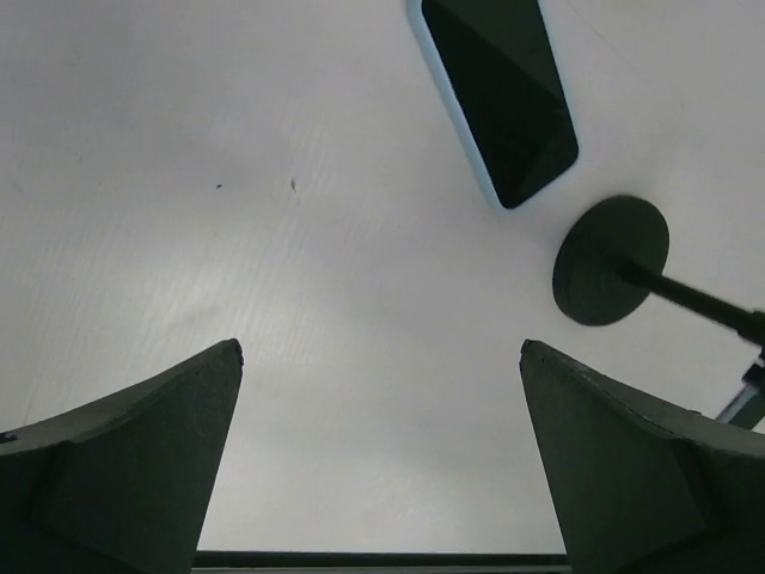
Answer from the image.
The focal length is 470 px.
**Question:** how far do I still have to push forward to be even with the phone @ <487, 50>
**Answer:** 20.3 cm

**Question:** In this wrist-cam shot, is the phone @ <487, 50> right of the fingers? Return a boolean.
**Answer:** true

